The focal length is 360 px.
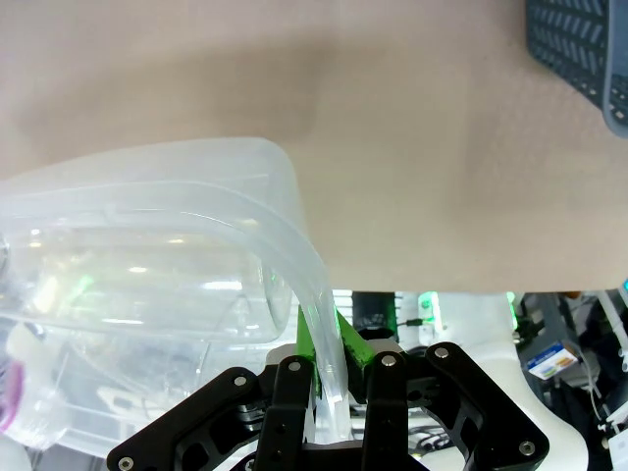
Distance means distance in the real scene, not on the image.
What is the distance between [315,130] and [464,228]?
0.595 ft

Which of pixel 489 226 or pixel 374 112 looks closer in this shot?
pixel 374 112

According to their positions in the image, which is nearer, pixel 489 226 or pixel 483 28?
pixel 483 28

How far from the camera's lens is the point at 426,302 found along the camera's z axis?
58.1 centimetres

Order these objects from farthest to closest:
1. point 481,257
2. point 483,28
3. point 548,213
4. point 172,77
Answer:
point 481,257 → point 548,213 → point 172,77 → point 483,28

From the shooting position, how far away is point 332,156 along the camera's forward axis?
30.6 centimetres

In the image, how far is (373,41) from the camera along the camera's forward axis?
23.9 centimetres

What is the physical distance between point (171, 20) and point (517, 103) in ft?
0.975

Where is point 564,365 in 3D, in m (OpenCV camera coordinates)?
(1.144, 0.562, 1.276)

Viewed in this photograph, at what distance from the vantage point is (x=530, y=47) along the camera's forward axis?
22.1 centimetres

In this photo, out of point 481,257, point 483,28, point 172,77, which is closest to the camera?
point 483,28

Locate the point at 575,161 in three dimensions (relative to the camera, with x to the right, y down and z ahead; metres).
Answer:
(0.260, -0.081, 0.281)

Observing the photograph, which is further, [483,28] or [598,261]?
[598,261]

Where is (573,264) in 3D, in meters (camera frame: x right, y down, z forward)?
(0.327, 0.027, 0.366)

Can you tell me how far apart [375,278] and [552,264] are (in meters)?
0.226

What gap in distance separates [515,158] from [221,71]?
27.2cm

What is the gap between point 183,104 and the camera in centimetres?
28.0

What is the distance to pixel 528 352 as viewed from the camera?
1352 mm

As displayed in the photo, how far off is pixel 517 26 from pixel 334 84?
0.530 ft

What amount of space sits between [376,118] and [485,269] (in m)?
0.223

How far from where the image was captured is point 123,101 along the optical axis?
278 millimetres

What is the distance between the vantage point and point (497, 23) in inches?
8.44

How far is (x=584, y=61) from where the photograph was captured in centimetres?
14.7
